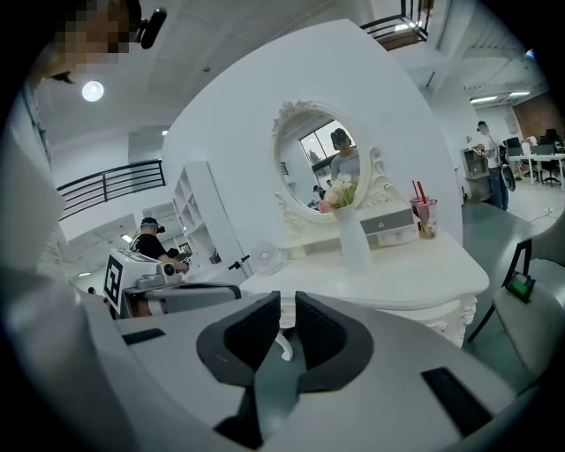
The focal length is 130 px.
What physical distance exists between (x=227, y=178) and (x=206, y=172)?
13.65 inches

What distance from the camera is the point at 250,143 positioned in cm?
87.2

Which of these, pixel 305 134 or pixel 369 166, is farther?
pixel 305 134

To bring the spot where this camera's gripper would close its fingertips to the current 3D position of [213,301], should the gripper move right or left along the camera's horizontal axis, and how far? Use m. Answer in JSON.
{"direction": "left", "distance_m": 0.066}

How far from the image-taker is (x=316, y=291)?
0.421m

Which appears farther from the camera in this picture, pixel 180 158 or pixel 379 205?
pixel 180 158

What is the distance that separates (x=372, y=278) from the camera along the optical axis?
35.6 centimetres

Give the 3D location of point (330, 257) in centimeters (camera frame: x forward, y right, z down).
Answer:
(62.5, 22.7, 15.1)

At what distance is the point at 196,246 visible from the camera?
1607mm

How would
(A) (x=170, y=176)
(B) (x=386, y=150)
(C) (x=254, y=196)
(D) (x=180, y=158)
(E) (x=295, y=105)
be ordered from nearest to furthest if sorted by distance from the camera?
(B) (x=386, y=150) → (E) (x=295, y=105) → (C) (x=254, y=196) → (D) (x=180, y=158) → (A) (x=170, y=176)

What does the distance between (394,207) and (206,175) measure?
5.126ft

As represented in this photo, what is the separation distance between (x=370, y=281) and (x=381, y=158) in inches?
20.36

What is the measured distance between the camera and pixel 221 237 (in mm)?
1229

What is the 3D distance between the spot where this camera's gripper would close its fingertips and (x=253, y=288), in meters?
0.600

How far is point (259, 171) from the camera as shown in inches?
35.58

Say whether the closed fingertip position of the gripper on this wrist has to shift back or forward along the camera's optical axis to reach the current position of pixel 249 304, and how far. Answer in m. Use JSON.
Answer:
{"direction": "back", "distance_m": 0.023}

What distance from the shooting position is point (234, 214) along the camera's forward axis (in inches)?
48.54

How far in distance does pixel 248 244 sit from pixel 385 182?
3.771ft

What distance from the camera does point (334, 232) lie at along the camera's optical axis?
663mm

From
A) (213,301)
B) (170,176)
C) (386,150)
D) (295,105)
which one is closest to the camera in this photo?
(213,301)

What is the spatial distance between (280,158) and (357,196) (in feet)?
1.695

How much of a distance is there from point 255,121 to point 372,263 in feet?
3.567

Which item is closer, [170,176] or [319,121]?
[319,121]

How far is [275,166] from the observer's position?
78.8 cm

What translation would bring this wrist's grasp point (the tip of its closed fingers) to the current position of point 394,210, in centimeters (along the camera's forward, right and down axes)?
(28.3, 39.4, -11.0)

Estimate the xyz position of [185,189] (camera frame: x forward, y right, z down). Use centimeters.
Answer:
(124.8, -108.9, -41.2)

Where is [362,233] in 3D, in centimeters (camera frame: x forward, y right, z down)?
(38.4, 24.6, 2.2)
